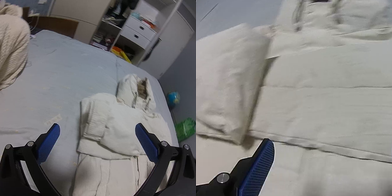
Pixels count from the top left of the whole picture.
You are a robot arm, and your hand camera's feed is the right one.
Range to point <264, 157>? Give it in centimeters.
10.3 cm.
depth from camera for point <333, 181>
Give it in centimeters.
20.5 cm.
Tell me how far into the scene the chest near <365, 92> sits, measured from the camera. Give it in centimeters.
24.3 cm.
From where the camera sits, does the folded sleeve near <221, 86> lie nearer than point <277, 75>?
Yes.
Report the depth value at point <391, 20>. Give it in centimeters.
35.8 cm.
